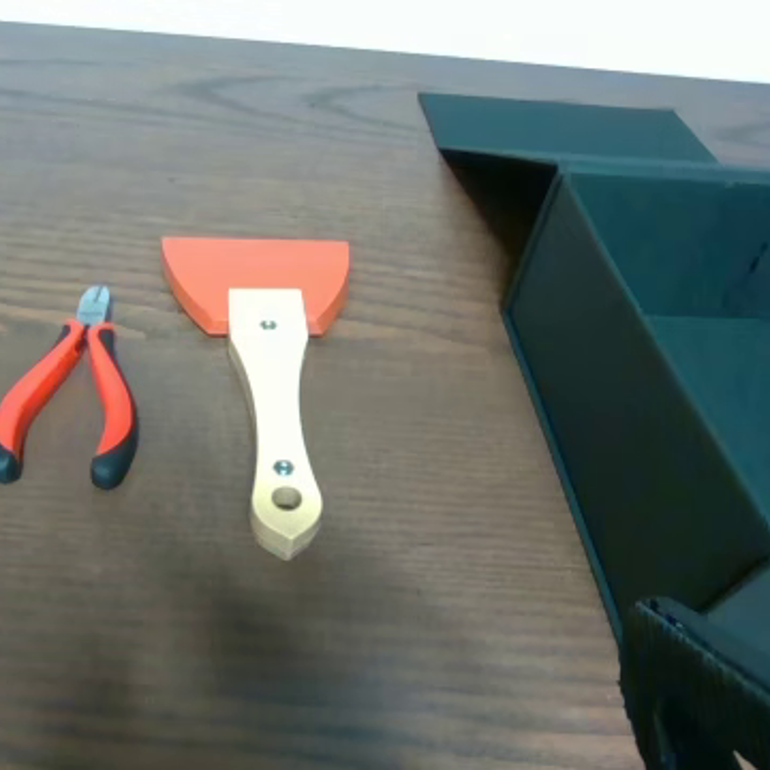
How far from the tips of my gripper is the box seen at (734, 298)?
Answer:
0.333 m
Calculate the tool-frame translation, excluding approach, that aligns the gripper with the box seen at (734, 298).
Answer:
Right 0.217 m and down 0.036 m
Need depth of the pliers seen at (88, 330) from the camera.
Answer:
0.300 m
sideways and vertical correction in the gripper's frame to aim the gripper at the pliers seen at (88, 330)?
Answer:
Left 0.085 m and down 0.038 m
